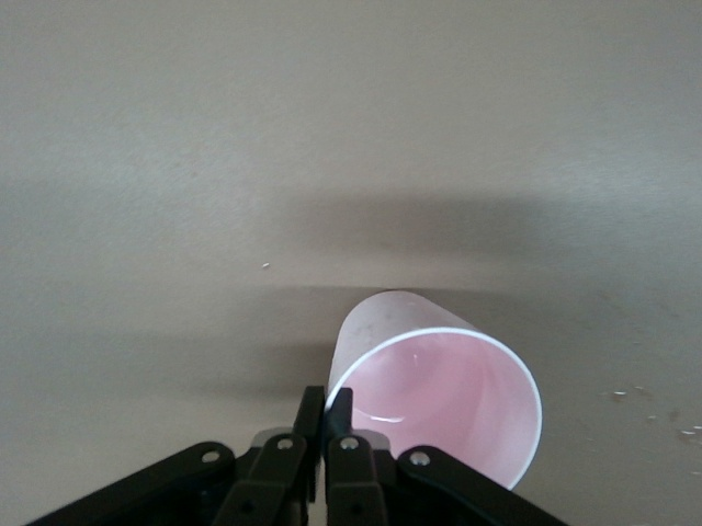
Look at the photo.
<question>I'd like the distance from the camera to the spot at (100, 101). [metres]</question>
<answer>About 0.202 m.</answer>
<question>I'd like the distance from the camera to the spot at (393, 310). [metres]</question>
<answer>About 0.177 m.</answer>
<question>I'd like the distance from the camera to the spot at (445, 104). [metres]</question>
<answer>About 0.208 m.</answer>
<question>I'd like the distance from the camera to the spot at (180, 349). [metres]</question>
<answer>About 0.223 m.</answer>
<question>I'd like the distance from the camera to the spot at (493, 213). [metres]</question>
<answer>About 0.218 m.</answer>
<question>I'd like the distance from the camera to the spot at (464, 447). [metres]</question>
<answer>About 0.180 m.</answer>
